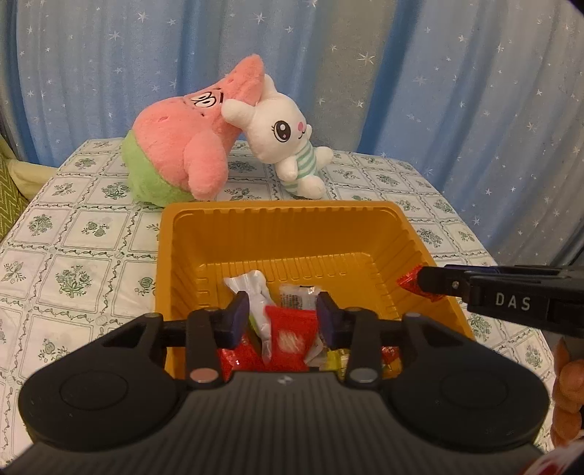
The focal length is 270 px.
The point at (484,252) sits 40cm from the camera.
Comparing the point at (137,266) with the point at (395,51), the nearer to the camera is the point at (137,266).
Comparing how far the point at (279,288) and the point at (357,268) are from the camera, the farther is the point at (357,268).
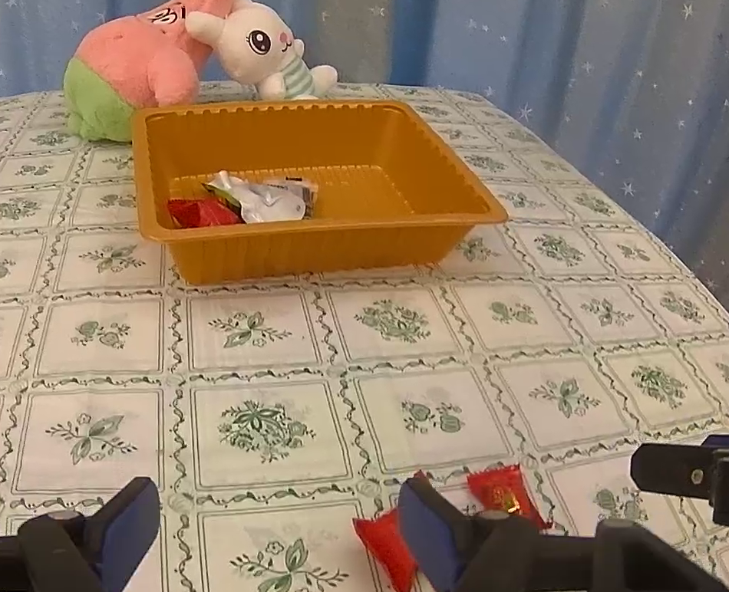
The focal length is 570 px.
The point at (176,300) sits 39cm from the camera.
Comparing the point at (26,238) with the point at (615,475), the nearer to the camera is the point at (615,475).
Comparing how far the point at (482,322) and the point at (240,65) are from the camera, the farther is the point at (240,65).
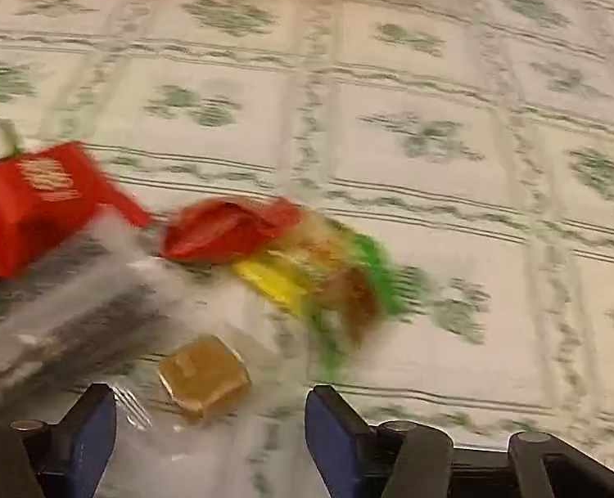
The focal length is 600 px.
The point at (612,204) sits 25cm from the camera.
Comparing the point at (31,334) with the point at (29,94), the nearer to the camera is the point at (31,334).
Comparing how far the point at (355,495) and the point at (265,28) are from the camera, the farther is the point at (265,28).
